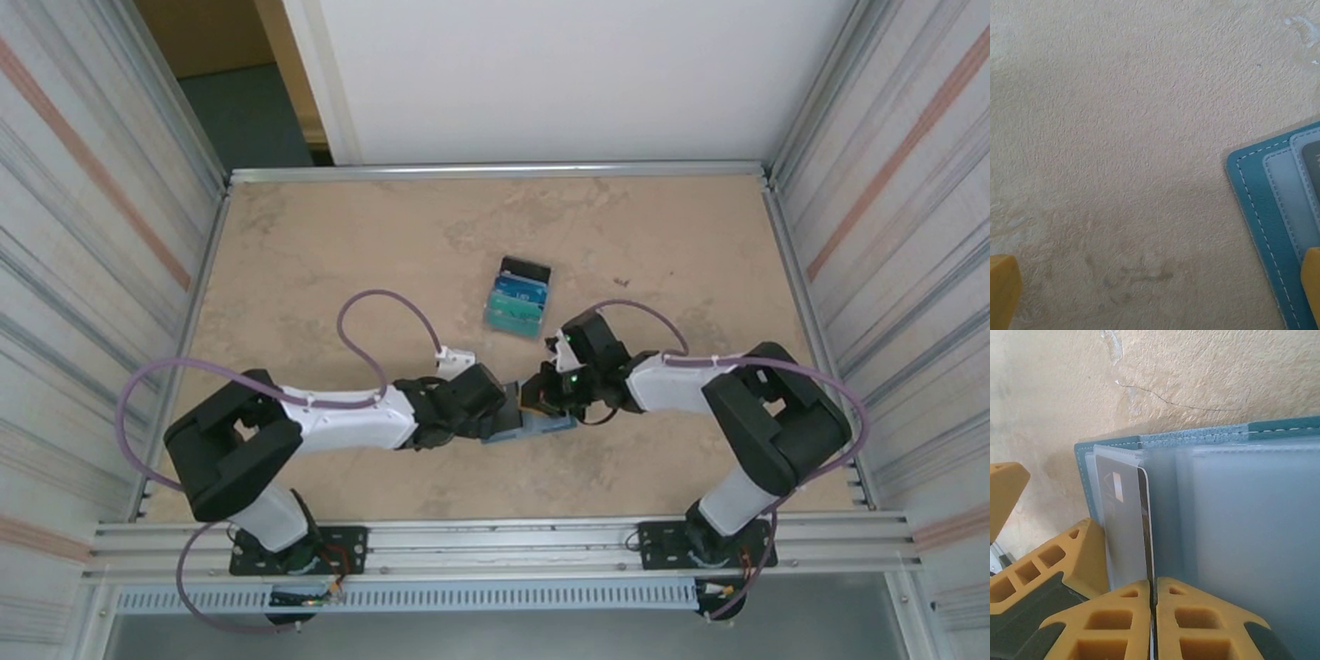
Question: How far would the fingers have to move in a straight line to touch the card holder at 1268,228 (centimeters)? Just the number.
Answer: 3.9

